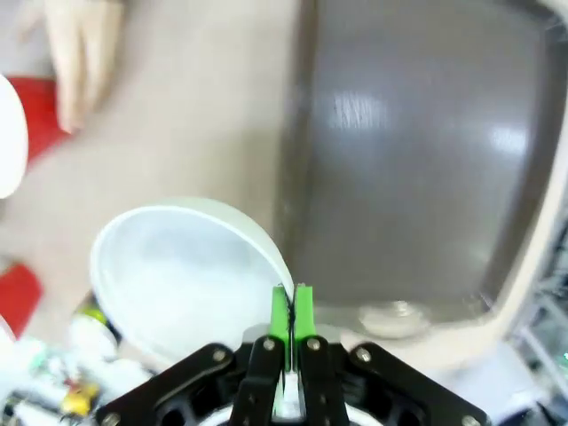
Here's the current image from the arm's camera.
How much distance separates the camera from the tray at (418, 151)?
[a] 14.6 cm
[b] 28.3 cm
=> b
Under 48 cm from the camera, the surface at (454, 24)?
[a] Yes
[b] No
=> a
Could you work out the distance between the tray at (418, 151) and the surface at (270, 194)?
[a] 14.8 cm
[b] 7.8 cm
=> a
